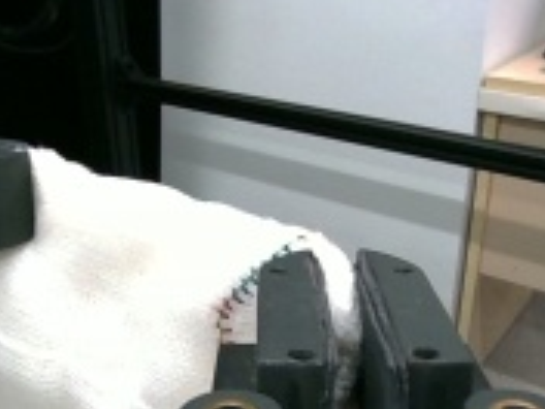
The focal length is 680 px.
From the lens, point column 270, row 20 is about 1.47 m away.
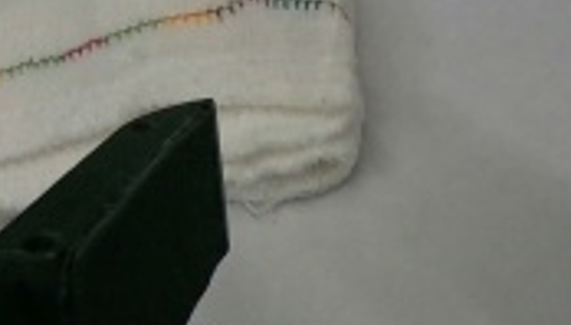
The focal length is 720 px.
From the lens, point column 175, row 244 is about 0.09 m away.
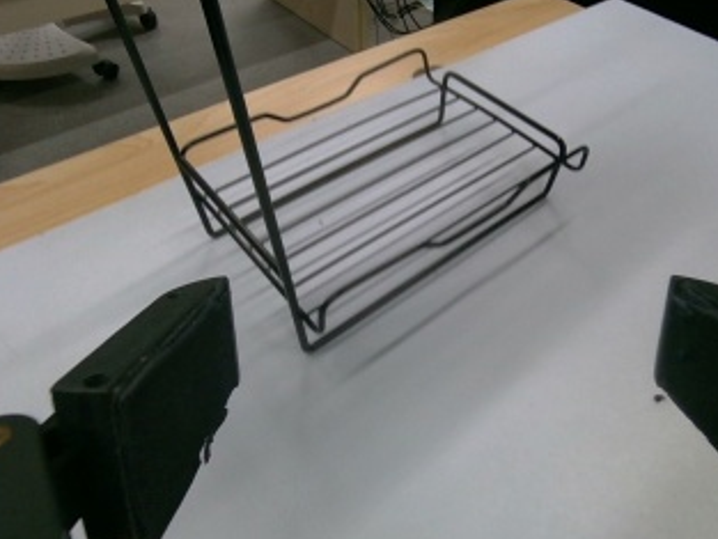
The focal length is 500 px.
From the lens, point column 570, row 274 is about 0.29 m away.
